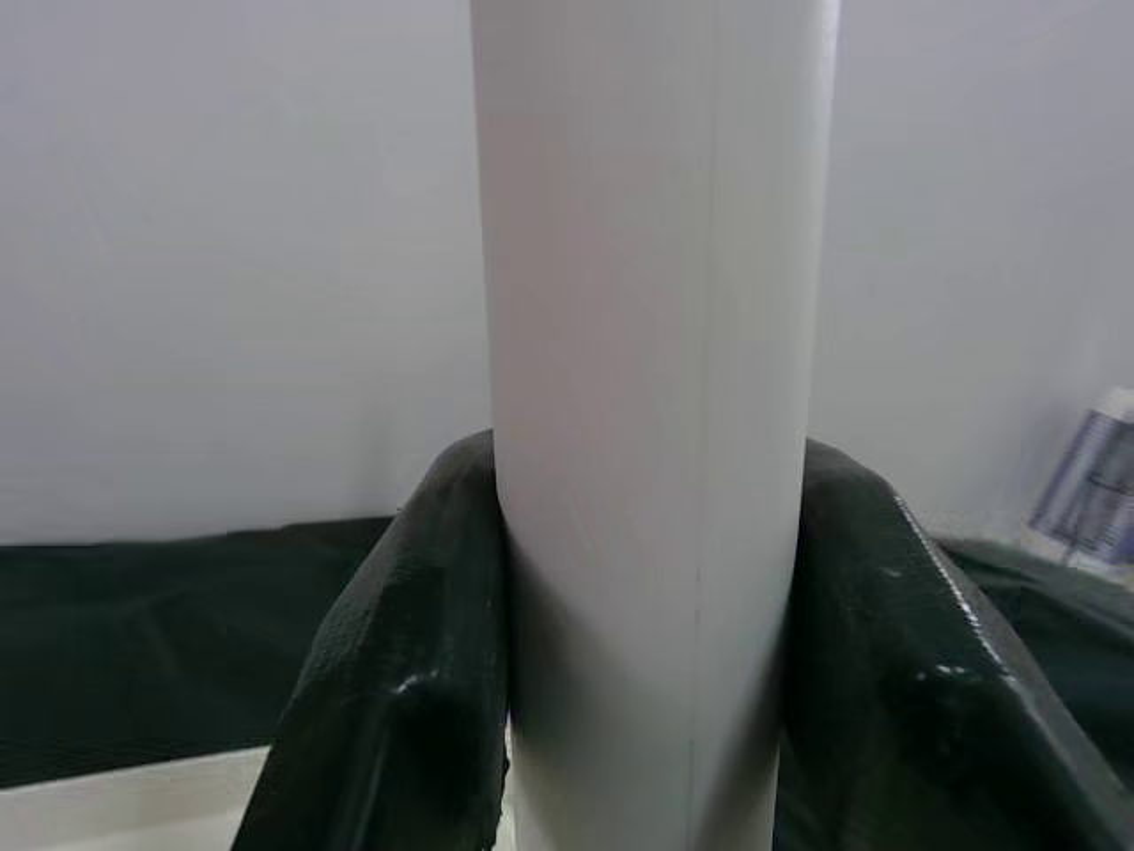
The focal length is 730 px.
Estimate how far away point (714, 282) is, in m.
0.06
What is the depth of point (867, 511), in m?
0.07
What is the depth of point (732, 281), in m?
0.06
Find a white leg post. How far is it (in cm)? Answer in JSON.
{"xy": [656, 128], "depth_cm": 5.8}
